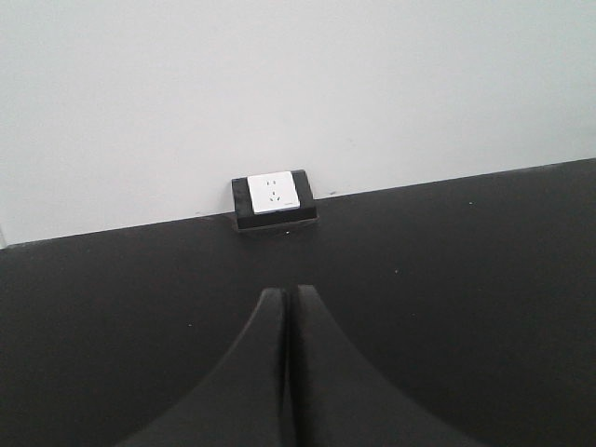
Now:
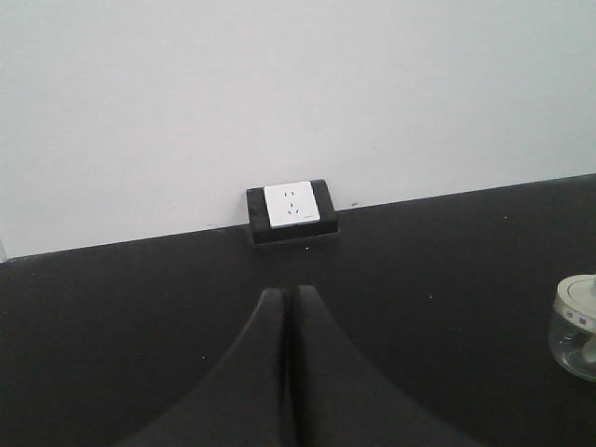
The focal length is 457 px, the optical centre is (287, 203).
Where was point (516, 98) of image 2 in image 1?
[481, 93]
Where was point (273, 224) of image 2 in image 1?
[256, 211]
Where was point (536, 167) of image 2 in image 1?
[501, 158]
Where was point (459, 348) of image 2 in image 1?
[417, 314]
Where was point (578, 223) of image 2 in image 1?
[535, 208]
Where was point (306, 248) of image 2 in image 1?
[287, 232]
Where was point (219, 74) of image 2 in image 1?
[204, 71]
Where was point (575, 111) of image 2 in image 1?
[537, 105]
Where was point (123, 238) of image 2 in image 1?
[116, 226]
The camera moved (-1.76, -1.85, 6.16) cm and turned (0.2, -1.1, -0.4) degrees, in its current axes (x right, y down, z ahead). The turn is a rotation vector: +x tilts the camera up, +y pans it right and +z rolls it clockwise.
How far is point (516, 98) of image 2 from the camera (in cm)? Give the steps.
Match in image 1: (481, 93)
Lens distortion: small
Corrected for the turn = (481, 93) rotated by (-0.2, 1.1, 0.4) degrees = (492, 95)
Disparity in x = 492 - 516 = -24 px
Pixels from centre = 492 - 287 = 205 px
Depth = (focal length * move right - pixels from centre * move ahead) / disparity = (457 * (-1.76) - 205 * 6.16) / (-24) = (-804.32 - 1262.8) / (-24) = -2067.12 / (-24) = 86.1 cm
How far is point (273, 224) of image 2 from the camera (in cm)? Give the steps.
Match in image 1: (256, 211)
Lens distortion: small
Corrected for the turn = (256, 211) rotated by (-0.2, 1.1, 0.4) degrees = (265, 212)
Disparity in y = 212 - 224 = -12 px
Pixels from centre = 212 - 203 = 9 px
Depth = (focal length * move down - pixels from centre * move ahead) / disparity = (457 * (-1.85) - 9 * 6.16) / (-12) = (-845.45 - 55.44) / (-12) = -900.89 / (-12) = 75.1 cm
